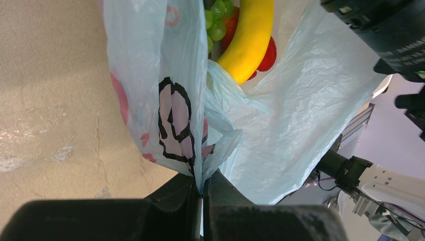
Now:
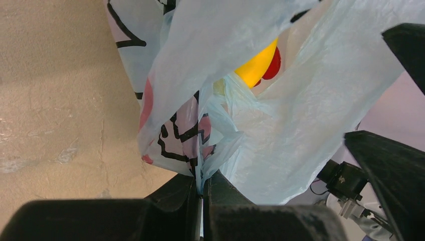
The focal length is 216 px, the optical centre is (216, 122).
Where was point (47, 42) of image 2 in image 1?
[36, 42]
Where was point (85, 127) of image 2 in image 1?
[80, 125]
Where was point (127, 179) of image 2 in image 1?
[125, 177]
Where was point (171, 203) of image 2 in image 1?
on the gripper
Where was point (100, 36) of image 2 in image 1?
[89, 34]
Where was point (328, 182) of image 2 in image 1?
[336, 177]
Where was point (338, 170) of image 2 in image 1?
[347, 165]
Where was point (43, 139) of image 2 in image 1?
[39, 138]
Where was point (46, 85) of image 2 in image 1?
[37, 84]
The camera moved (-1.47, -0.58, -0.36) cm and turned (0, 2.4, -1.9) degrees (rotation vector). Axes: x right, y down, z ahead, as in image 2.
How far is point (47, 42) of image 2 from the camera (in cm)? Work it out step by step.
Same point in image 1: (36, 42)
Lens distortion: small
Without the rotation = (36, 42) rotated by (0, -2.4, 1.9) degrees = (23, 33)
Shift in x = 23 - 47 = -24 px
Pixels from centre = 23 - 216 = -193 px
Depth = (focal length * move right - pixels from centre * move ahead) / shift = (216 * (-1.47) - (-193) * (-0.36)) / (-24) = (-317.52 - 69.48) / (-24) = -387 / (-24) = 16.1 cm
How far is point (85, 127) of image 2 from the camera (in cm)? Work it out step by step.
Same point in image 1: (80, 125)
Lens distortion: small
Without the rotation = (80, 125) rotated by (0, -2.4, 1.9) degrees = (67, 120)
Shift in x = 67 - 85 = -18 px
Pixels from centre = 67 - 216 = -149 px
Depth = (focal length * move right - pixels from centre * move ahead) / shift = (216 * (-1.47) - (-149) * (-0.36)) / (-18) = (-317.52 - 53.64) / (-18) = -371.16 / (-18) = 20.6 cm
